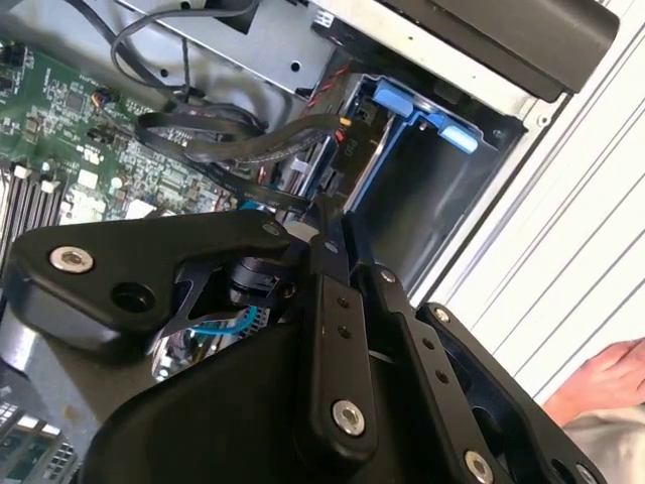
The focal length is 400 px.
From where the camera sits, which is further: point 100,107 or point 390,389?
point 100,107

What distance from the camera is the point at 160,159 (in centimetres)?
31.2

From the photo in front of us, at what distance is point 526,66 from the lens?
14.8 centimetres

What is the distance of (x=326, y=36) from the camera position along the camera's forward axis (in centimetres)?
17.3

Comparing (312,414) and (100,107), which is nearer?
(312,414)

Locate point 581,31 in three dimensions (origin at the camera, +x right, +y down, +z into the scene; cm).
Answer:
(9.6, -7.7, 14.5)

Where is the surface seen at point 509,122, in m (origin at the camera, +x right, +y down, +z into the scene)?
(0.077, -0.048, 0.163)

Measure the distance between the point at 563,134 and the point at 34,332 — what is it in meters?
0.354

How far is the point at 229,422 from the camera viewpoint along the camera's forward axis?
2.49 inches

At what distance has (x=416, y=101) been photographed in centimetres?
17.1

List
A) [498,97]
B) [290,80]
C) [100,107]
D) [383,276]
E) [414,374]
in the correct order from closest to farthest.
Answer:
[414,374] < [383,276] < [498,97] < [290,80] < [100,107]

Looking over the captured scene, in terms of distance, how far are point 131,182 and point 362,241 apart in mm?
245

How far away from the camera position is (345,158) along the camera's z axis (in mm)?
181

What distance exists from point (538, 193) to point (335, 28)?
242 mm

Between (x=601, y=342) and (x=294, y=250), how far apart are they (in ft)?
1.346

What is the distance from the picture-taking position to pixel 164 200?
324 millimetres

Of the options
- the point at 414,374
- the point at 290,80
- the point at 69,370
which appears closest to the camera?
the point at 69,370

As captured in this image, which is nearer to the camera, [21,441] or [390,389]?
[390,389]

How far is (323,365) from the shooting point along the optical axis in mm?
73

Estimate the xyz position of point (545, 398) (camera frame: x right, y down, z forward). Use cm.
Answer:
(23.9, 16.9, 42.1)

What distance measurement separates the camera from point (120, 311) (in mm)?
67

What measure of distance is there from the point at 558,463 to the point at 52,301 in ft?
0.323

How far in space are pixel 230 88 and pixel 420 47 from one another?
0.192 meters
